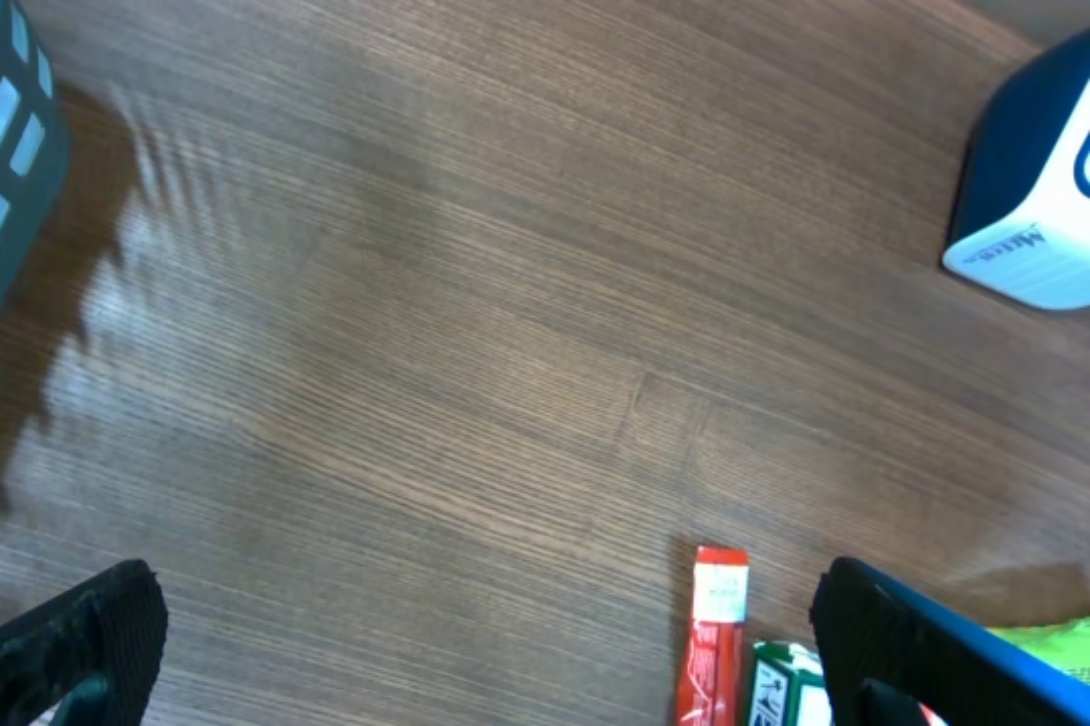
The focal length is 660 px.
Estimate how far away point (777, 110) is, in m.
0.351
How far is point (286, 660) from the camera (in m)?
0.273
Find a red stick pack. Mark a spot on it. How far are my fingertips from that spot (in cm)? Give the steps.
Where the fingertips would meet: at (487, 596), depth ≈ 9.5 cm
Red stick pack: at (714, 654), depth ≈ 29.9 cm
Ahead = object depth - fingertip depth = 29.9 - 9.5 = 20.4 cm
Right of the fingertips ≈ 10.2 cm
Down from the fingertips ≈ 9.9 cm
Straight-line distance = sqrt(ahead^2 + right^2 + down^2) = sqrt(20.4^2 + 10.2^2 + 9.9^2) = 24.9 cm
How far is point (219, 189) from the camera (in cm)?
29.4
